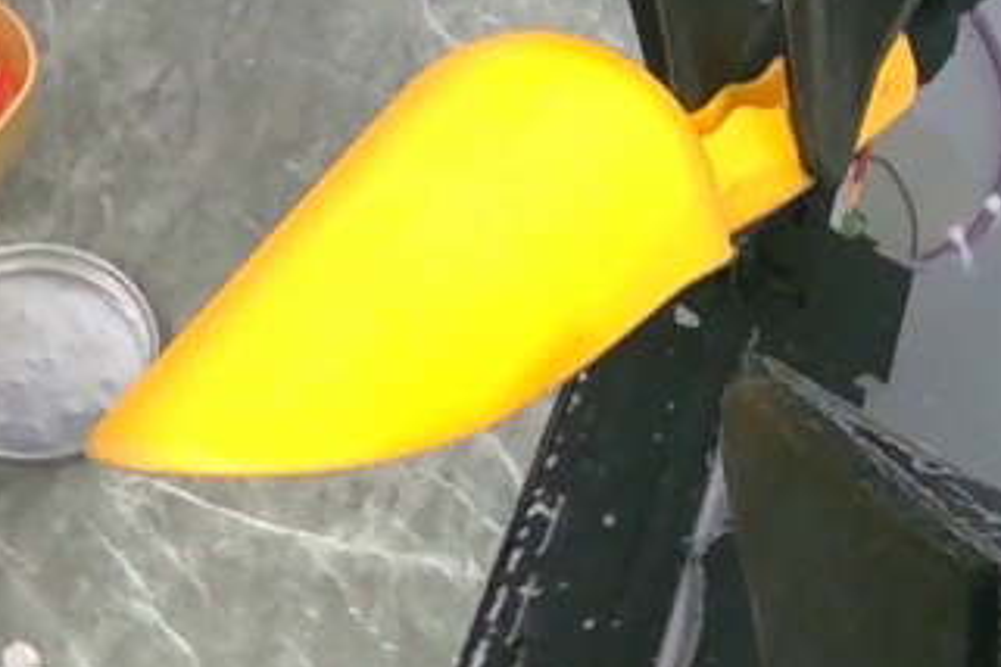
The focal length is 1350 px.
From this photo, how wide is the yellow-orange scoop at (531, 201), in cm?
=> roughly 4.4 centimeters
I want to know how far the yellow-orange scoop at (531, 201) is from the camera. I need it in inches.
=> Looks like 7.3 inches.
